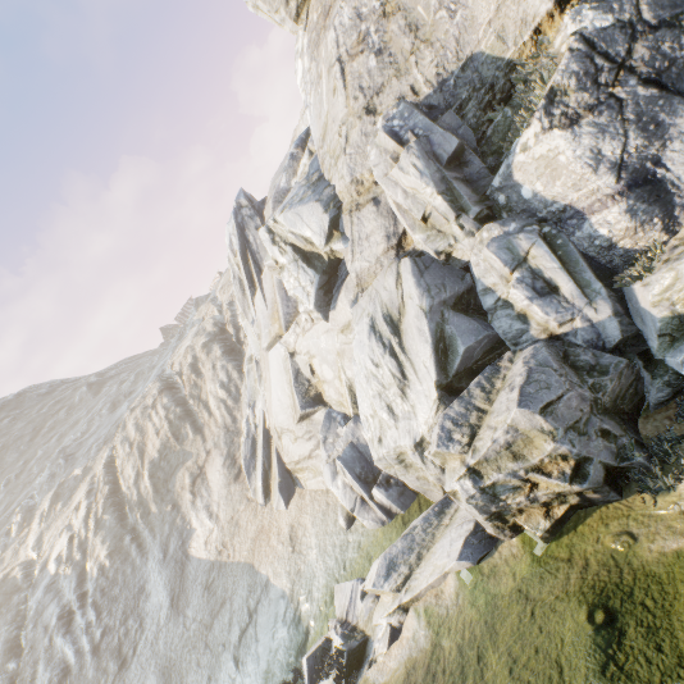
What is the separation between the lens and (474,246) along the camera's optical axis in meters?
10.1

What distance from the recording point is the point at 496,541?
335 inches

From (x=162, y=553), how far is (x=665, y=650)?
1119 inches

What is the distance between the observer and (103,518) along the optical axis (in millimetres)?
32613

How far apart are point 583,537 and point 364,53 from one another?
14230mm

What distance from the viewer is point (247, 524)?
21680 mm

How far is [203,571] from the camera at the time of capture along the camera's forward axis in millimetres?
22358

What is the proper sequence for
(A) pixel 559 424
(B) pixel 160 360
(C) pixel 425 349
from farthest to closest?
(B) pixel 160 360 → (C) pixel 425 349 → (A) pixel 559 424

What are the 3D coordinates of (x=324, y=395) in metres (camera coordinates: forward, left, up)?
(17.21, 0.73, -2.31)

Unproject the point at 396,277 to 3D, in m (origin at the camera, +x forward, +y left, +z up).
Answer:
(12.46, -1.64, 1.89)

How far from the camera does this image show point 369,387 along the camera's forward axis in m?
12.3

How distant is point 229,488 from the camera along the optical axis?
82.1 ft

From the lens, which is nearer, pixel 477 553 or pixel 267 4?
pixel 477 553

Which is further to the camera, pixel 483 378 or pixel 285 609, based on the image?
pixel 285 609

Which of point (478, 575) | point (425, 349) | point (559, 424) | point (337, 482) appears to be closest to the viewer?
point (559, 424)

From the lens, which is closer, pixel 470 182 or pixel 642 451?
pixel 642 451

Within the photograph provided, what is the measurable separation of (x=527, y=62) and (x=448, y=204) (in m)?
3.19

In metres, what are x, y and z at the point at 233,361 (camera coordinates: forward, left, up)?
(33.04, 8.69, -1.72)

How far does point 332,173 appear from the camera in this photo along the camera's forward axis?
15596 mm

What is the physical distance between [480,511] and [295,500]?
13.4 m

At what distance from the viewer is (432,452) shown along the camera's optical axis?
28.4 feet

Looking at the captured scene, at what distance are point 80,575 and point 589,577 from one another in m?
35.5

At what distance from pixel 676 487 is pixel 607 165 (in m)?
5.85
